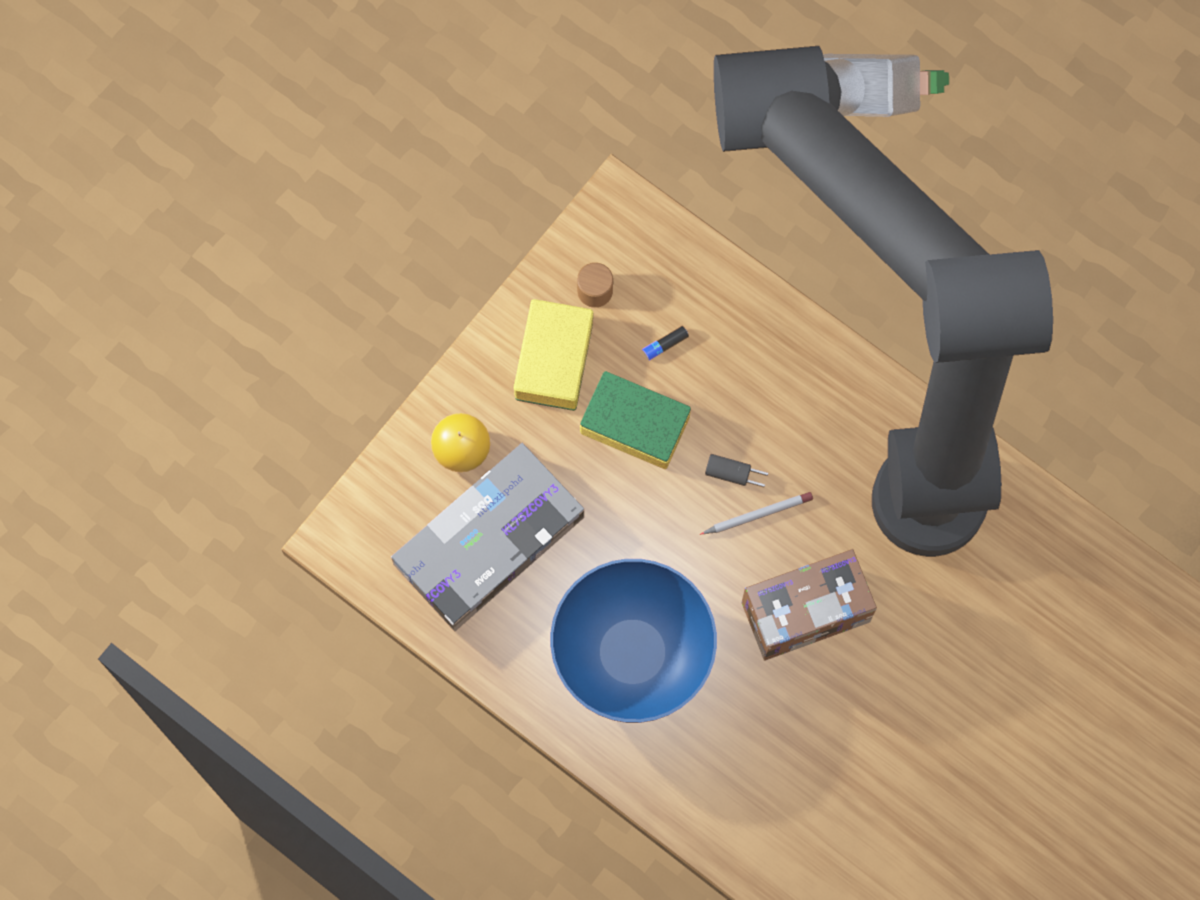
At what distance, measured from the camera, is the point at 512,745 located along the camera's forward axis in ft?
11.775

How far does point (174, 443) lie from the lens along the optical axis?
3.698 m

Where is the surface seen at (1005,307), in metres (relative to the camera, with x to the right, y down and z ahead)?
(0.347, -0.122, 2.337)

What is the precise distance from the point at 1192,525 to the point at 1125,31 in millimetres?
722

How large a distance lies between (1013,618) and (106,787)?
4.422 feet

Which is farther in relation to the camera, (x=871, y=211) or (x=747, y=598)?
(x=747, y=598)

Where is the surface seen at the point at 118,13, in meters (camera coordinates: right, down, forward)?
(-0.682, -0.618, 3.867)

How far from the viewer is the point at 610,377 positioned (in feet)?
9.267

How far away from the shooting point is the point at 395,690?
11.837 ft

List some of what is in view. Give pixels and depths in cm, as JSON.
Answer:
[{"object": "battery", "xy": [665, 343], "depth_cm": 285.8}, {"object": "box", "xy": [488, 537], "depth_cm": 277.6}]

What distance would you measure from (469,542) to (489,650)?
0.113 m

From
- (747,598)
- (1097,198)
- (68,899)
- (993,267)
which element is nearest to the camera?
(993,267)

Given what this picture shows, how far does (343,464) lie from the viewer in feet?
12.109

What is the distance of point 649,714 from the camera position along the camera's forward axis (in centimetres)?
273.1

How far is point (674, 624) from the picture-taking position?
109.49 inches

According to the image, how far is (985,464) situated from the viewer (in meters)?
2.661

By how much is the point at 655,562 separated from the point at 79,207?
1.378m
